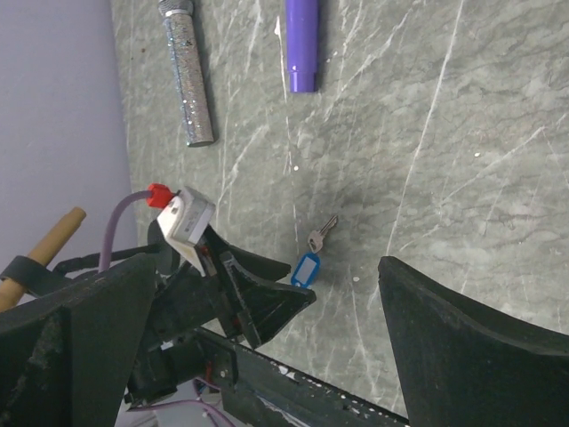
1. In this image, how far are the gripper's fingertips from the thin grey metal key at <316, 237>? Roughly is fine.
29cm
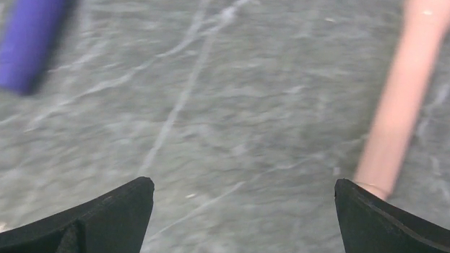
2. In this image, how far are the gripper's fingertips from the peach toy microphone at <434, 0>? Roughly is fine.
25cm
